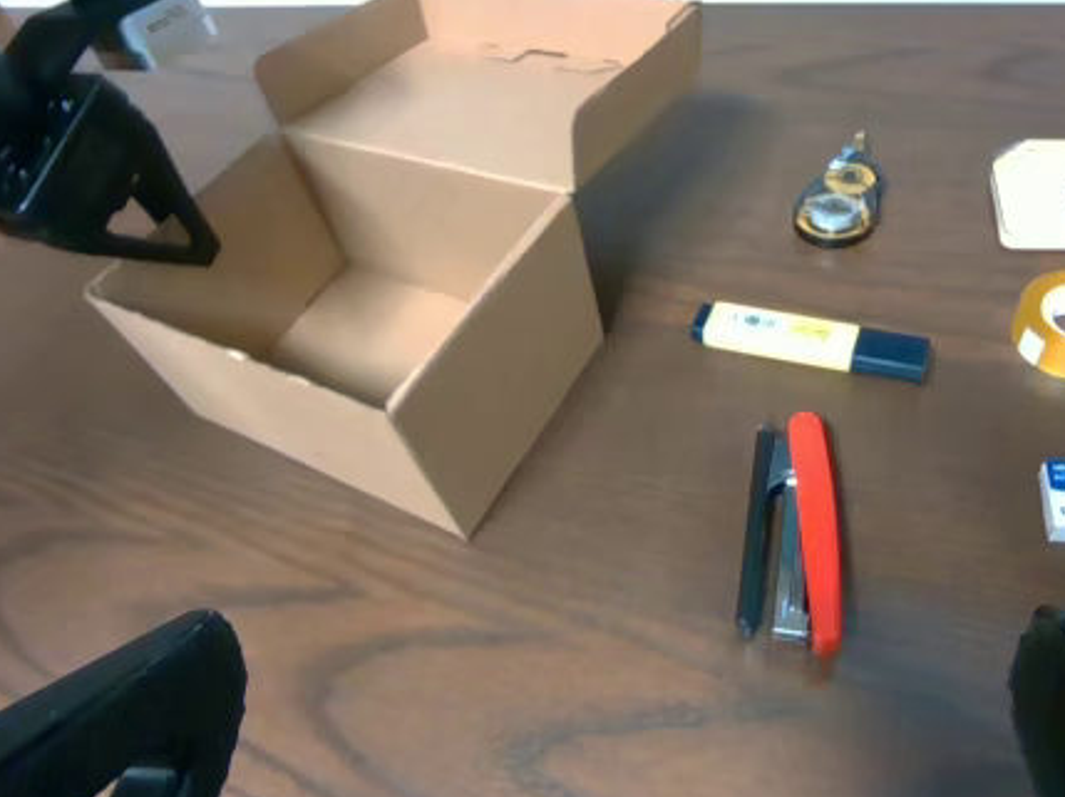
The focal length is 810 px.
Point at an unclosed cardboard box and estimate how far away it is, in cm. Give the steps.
Pixel: (378, 341)
Edges: (256, 79), (596, 311)
Size in pixels = sqrt((596 - 256)^2 + (311 - 79)^2) = 412 px
Physical size: about 22.4 cm
Depth = focal length * physical size / size in pixels = 810 * 22.4 / 412 = 44.0 cm
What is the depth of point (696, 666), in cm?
31.9
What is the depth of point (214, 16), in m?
0.795
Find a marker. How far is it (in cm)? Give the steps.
Pixel: (840, 346)
Edges: (696, 322), (926, 361)
Size in pixels = sqrt((926 - 696)^2 + (361 - 322)^2) = 233 px
Physical size: about 11.2 cm
Depth = focal length * physical size / size in pixels = 810 * 11.2 / 233 = 38.9 cm
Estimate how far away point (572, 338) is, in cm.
40.3
